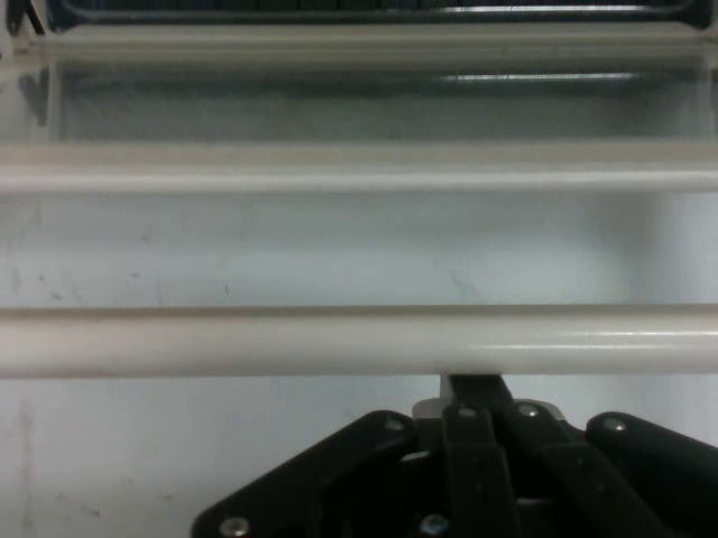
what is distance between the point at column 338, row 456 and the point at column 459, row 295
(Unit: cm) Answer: 21.4
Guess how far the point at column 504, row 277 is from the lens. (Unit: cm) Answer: 32.8
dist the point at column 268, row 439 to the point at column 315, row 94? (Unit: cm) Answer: 18.2
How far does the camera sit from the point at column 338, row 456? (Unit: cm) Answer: 11.9
